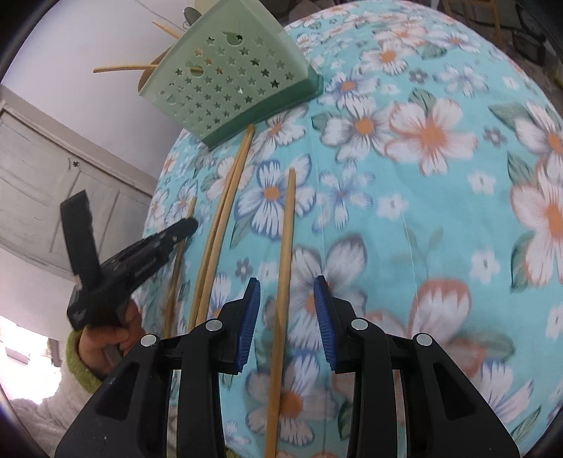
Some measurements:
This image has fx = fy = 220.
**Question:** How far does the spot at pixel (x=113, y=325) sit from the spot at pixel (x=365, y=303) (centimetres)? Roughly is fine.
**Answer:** Roughly 23 centimetres.

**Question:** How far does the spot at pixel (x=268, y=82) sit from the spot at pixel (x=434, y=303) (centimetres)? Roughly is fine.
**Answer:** Roughly 23 centimetres.

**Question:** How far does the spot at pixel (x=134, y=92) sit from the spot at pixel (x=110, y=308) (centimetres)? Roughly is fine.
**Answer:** Roughly 186 centimetres.

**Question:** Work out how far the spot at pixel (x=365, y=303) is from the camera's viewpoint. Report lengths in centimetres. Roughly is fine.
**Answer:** Roughly 10 centimetres.

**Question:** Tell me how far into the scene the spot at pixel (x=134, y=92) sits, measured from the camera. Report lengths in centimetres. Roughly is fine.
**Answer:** Roughly 112 centimetres.

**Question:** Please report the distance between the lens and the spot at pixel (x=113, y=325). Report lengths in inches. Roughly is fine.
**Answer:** Roughly 6 inches.

